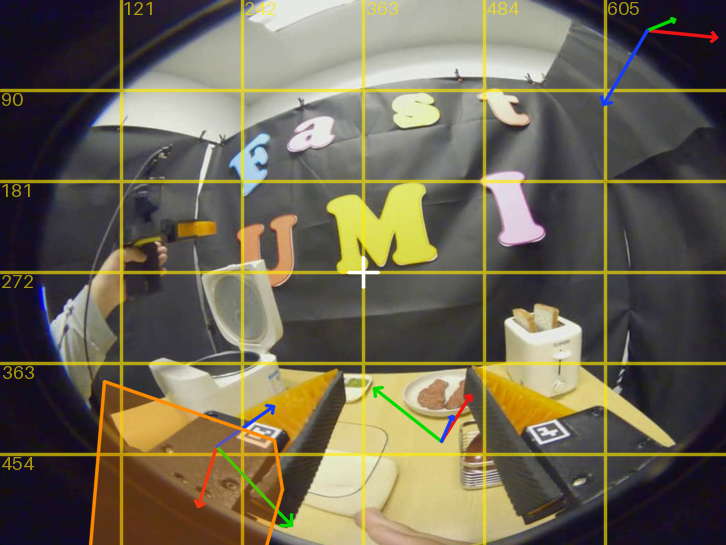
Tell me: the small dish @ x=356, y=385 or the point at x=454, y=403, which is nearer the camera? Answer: The point at x=454, y=403, I think.
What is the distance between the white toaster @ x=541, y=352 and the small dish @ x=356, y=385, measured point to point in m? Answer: They're about 0.467 m apart.
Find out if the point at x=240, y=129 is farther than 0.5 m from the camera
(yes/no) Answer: Yes.
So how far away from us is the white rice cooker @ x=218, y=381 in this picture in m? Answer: That's 0.346 m.
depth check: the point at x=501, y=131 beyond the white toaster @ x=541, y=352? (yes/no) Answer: Yes.
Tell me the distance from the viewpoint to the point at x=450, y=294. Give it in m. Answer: The depth is 0.748 m.
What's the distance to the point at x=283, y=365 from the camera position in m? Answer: About 0.908 m from the camera.
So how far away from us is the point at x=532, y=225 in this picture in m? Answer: Close to 0.658 m.
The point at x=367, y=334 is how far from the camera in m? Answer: 0.821 m, roughly.
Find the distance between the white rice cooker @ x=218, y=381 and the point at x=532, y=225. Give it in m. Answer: Straight line: 0.977 m.
